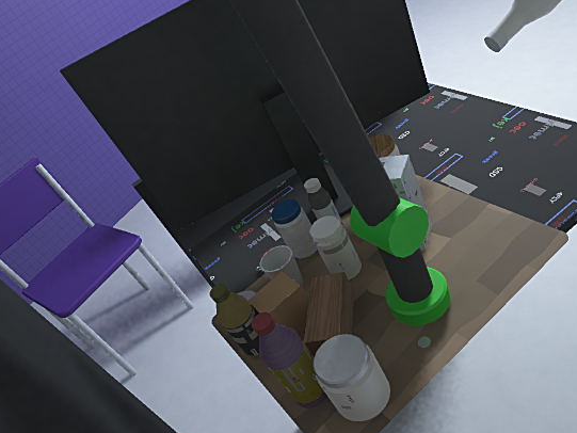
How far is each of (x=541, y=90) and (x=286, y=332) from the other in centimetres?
241.1

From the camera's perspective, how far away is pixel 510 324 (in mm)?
1694

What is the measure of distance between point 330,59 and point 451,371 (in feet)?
3.747

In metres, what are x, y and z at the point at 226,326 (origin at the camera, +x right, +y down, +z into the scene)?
(-0.099, 0.179, 0.841)

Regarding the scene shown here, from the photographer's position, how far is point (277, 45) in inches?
20.79

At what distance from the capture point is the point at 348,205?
1.092 m

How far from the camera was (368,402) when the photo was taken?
2.280ft

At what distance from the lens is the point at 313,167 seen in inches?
42.19

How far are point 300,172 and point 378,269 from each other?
0.884ft

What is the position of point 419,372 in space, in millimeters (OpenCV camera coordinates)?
(193, 229, 743)

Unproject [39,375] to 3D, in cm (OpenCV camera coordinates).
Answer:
(-42.9, 27.7, 91.4)

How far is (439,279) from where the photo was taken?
0.809 m

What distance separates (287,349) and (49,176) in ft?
6.271

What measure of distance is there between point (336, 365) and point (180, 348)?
1725 mm

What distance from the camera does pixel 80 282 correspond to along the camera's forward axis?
6.980 ft

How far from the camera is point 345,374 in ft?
2.200

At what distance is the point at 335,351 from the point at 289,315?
0.173 metres

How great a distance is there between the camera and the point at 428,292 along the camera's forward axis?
79.2 centimetres
